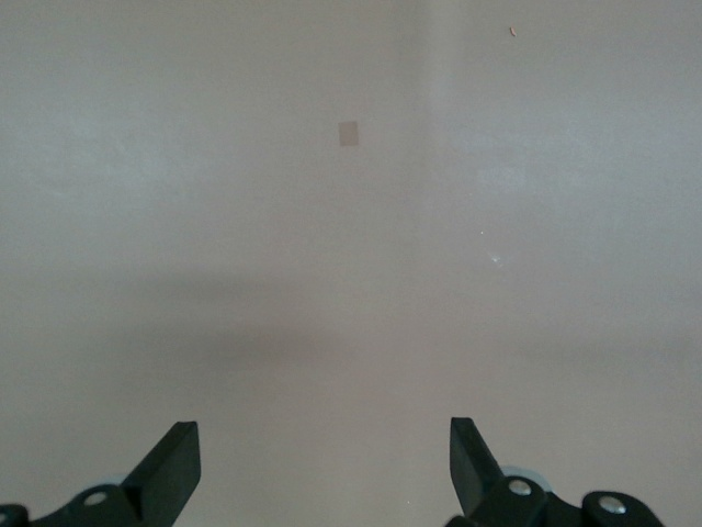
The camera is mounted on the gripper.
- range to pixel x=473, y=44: 51.0cm
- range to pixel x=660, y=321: 54.7cm
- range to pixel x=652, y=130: 51.5cm
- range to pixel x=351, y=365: 57.4cm
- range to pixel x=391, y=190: 53.9cm
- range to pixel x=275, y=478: 60.4cm
